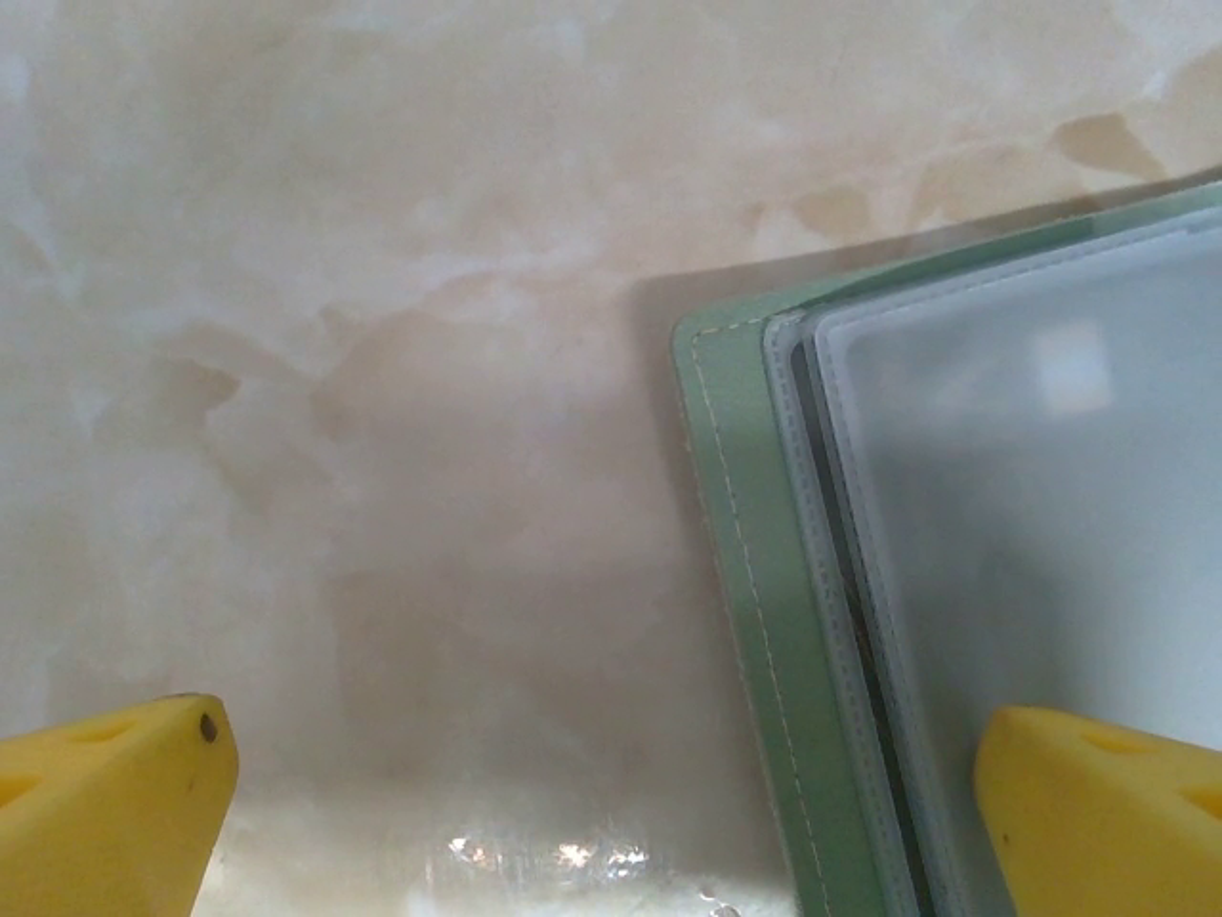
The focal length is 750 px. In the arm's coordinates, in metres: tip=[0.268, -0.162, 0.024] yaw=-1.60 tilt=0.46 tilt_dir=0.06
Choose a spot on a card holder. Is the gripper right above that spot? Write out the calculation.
Card holder: pixel (762, 633)
Where the gripper would land: (608, 703)
Gap right in the image ≈ 0.021 m
Gap up in the image ≈ 0.012 m
Image right, in the arm's axes = (cos(yaw), sin(yaw)) = (cos(-1.60), sin(-1.60)) = (-0.029, -1.000)
Image up, in the arm's axes = (-sin(yaw), cos(yaw)) = (1.000, -0.029)
Move = gap right · image right + gap up · image up = 0.021 · (-0.029, -1.000) + 0.012 · (1.000, -0.029) = (0.011, -0.021) m
Goal = tip + move = (0.268, -0.162) + (0.011, -0.021) = (0.279, -0.183) m
Distance to move = √(0.011² + (-0.021)²) = 0.024 m
Lined up (within 0.02 m)? 0.024 ≥ 0.02, so no
